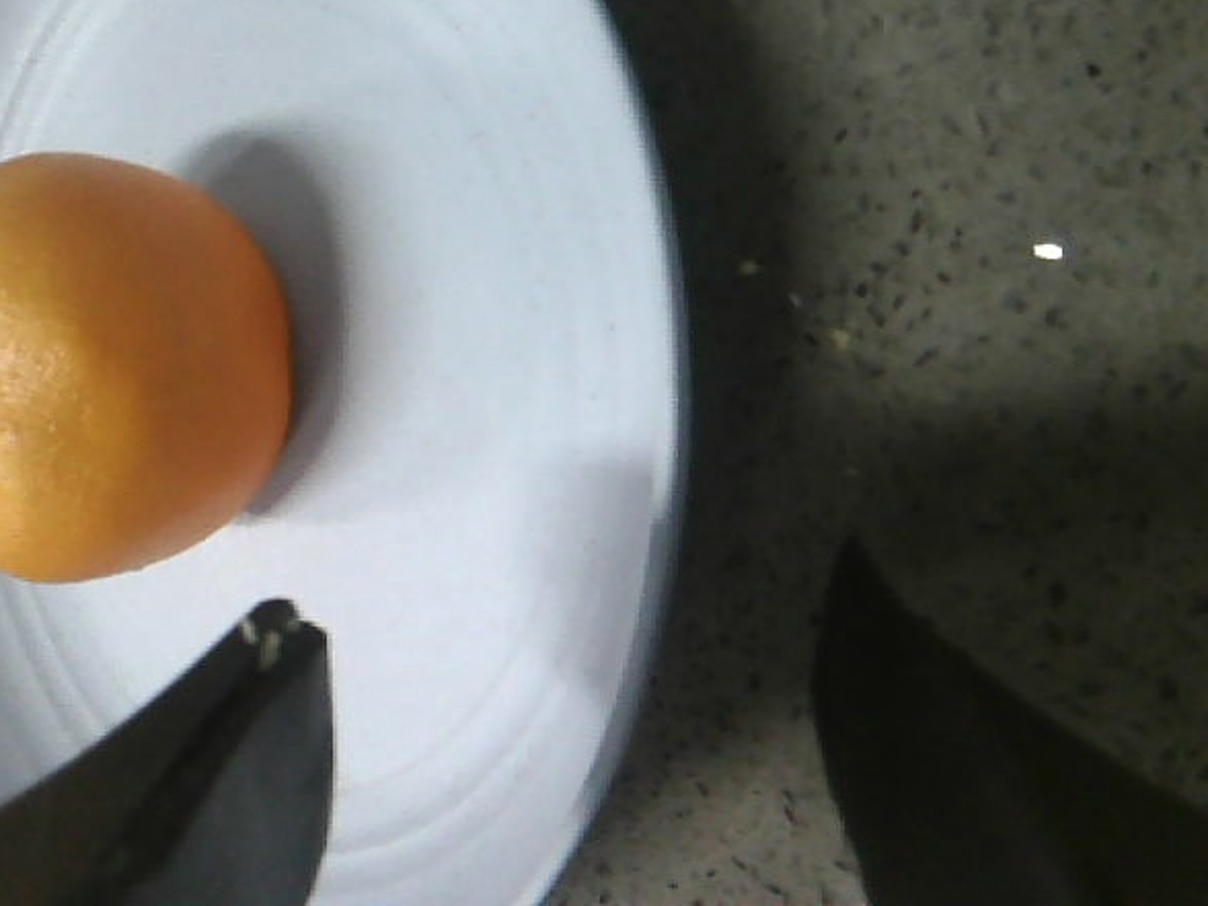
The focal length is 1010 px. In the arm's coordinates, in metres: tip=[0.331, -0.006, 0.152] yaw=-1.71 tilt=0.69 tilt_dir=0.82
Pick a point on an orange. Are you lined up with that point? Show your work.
Orange: at (91, 331)
Where the gripper would land if lowered straight down: (625, 644)
Gap right in the picture: about -0.075 m
Gap up in the picture: about 0.043 m
Picture right, in the arm's axes = (cos(yaw), sin(yaw)) = (cos(-1.71), sin(-1.71)) = (-0.139, -0.990)
Picture up, in the arm's axes = (-sin(yaw), cos(yaw)) = (0.990, -0.139)
Move = gap right * picture right + gap up * picture up = -0.075 * (-0.139, -0.990) + 0.043 * (0.990, -0.139) = (0.053, 0.068) m
New position = tip + move = (0.331, -0.006) + (0.053, 0.068) = (0.384, 0.062) m
Distance to move = sqrt(0.053^2 + 0.068^2) = 0.086 m
Lined up (within 0.02 m)? 0.086 >= 0.02, so no
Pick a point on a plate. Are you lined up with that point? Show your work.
Plate: at (401, 93)
Where the gripper would land if lowered straight down: (625, 644)
Gap right in the picture: about -0.052 m
Gap up in the picture: about 0.085 m
Picture right, in the arm's axes = (cos(yaw), sin(yaw)) = (cos(-1.71), sin(-1.71)) = (-0.139, -0.990)
Picture up, in the arm's axes = (-sin(yaw), cos(yaw)) = (0.990, -0.139)
Move = gap right * picture right + gap up * picture up = -0.052 * (-0.139, -0.990) + 0.085 * (0.990, -0.139) = (0.091, 0.040) m
New position = tip + move = (0.331, -0.006) + (0.091, 0.040) = (0.422, 0.034) m
Distance to move = sqrt(0.091^2 + 0.040^2) = 0.099 m
Lined up (within 0.02 m)? 0.099 >= 0.02, so no
